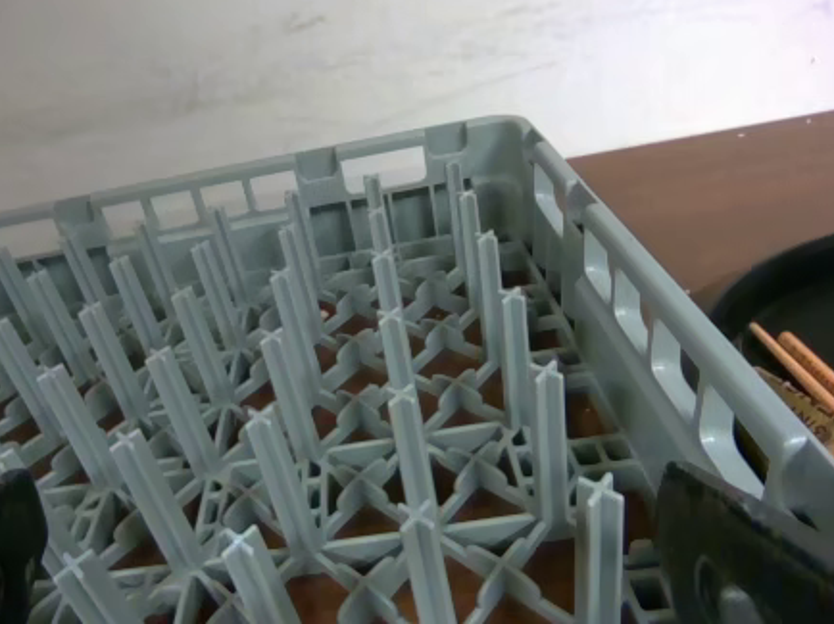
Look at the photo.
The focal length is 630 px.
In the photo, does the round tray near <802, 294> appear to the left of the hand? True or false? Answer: false
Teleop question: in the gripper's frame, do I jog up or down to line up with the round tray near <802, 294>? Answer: down
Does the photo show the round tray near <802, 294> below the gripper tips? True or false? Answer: false
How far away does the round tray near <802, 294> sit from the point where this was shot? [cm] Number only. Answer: 36.0
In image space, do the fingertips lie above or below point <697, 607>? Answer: above
